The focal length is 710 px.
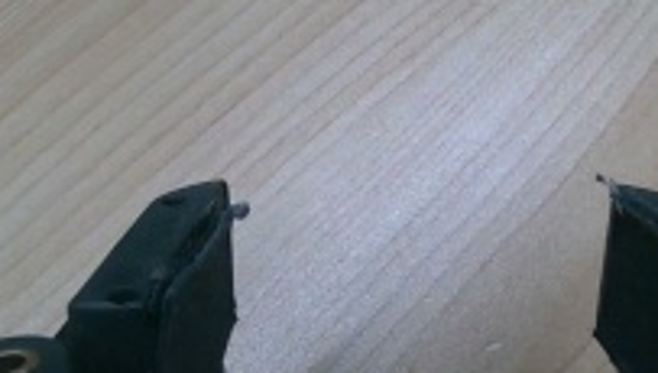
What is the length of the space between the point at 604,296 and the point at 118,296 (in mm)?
74

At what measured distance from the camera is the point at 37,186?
15.0cm

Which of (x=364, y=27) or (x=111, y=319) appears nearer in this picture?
(x=111, y=319)

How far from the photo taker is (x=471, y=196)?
0.136 metres

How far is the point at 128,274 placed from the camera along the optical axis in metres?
0.075

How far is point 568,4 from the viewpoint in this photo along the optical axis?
16.1 cm

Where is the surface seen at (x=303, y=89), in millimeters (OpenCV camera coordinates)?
(-6, -21, 156)

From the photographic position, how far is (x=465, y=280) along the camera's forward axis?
0.415 ft

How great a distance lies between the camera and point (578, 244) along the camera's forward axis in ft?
0.419

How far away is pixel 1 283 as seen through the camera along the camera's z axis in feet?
0.454

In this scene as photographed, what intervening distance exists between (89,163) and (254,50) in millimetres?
45

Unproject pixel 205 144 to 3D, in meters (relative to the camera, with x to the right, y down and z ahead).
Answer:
(-0.026, -0.009, 0.151)

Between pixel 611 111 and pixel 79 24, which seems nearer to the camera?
pixel 611 111

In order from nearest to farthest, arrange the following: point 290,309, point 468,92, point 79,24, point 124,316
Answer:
point 124,316 → point 290,309 → point 468,92 → point 79,24

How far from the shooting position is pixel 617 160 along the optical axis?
137mm

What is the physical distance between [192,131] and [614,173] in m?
0.087

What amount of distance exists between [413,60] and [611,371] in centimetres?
7.8

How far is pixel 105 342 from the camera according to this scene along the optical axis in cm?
6.9

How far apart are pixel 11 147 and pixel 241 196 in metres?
0.056

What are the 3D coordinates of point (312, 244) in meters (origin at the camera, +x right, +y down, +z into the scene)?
(-0.003, 0.011, 0.134)

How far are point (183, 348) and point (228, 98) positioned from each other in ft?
0.291

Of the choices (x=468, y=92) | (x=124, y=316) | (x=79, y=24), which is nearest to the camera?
(x=124, y=316)
